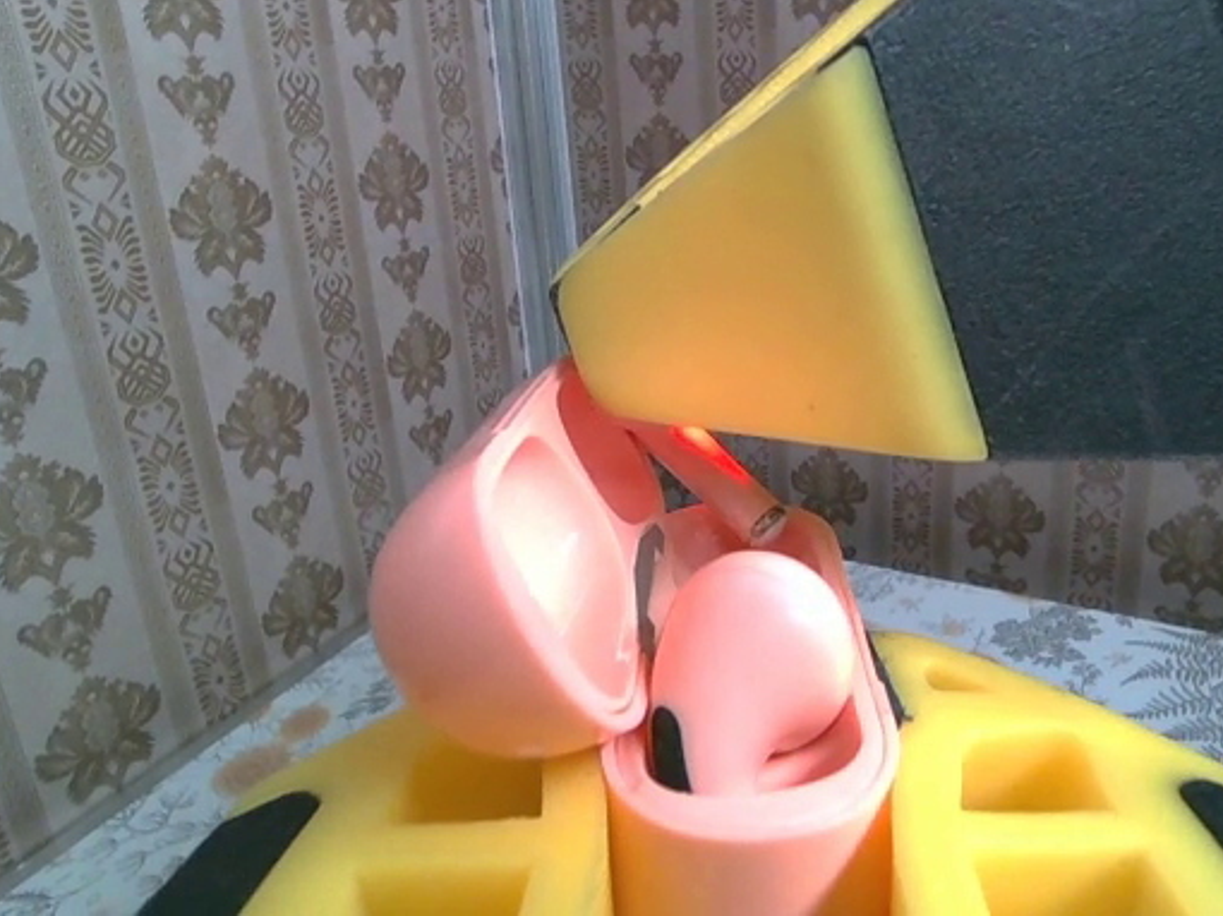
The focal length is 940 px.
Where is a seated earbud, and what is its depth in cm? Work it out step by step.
Position in the image: (756, 646)
Edge pixels: (655, 661), (850, 687)
Size in pixels = sqrt((850 - 655)^2 + (687 - 661)^2) = 197 px
Real size: about 1.4 cm
Depth = focal length * real size / size in pixels = 940 * 1.4 / 197 = 6.7 cm
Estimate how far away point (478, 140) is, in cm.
75.7
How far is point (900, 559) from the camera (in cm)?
77.1
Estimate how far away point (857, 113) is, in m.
0.07
